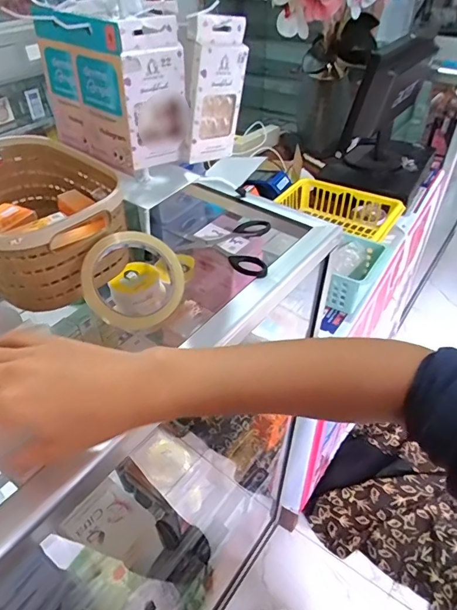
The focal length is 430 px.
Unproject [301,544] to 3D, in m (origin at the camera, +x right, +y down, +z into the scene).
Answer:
(0.210, 0.688, 1.242)

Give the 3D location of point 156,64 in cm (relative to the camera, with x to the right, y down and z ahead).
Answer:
(-7.2, -24.0, 43.2)

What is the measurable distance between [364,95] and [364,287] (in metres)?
0.428

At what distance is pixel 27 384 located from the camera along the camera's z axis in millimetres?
262

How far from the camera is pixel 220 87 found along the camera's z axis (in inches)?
18.25

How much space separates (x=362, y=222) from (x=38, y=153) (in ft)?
2.340

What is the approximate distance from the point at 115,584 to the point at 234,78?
3.833ft

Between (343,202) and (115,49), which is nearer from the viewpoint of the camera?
(115,49)

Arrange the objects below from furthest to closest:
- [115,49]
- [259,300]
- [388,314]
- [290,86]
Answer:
[290,86]
[388,314]
[259,300]
[115,49]

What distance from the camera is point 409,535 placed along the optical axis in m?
1.233

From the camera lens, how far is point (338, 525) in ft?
4.096

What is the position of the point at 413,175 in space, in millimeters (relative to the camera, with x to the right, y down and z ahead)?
(465, -326, 1086)

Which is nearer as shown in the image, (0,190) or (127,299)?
(0,190)

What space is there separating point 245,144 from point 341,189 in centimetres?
36.8

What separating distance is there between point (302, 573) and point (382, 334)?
2.458 feet

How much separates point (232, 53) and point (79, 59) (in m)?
0.157

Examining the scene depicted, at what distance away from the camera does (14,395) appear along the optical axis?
0.260 metres

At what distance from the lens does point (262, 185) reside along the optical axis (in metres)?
1.031

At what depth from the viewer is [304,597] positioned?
1211 mm

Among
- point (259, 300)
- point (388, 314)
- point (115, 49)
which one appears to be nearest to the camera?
point (115, 49)

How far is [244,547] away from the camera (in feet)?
3.770

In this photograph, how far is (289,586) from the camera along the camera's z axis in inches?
48.26

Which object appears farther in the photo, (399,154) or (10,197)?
(399,154)
